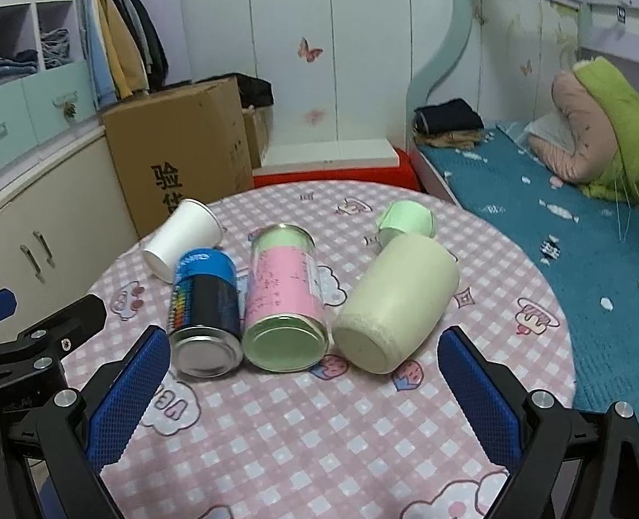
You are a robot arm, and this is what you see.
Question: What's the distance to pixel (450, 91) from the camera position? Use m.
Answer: 1.522

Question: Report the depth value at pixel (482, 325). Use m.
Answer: 0.293

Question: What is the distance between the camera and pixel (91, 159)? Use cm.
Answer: 91.4

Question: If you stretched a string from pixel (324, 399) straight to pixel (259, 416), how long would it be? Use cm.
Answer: 5.3

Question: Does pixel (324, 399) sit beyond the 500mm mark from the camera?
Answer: no

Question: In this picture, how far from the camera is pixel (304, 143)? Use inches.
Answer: 66.3

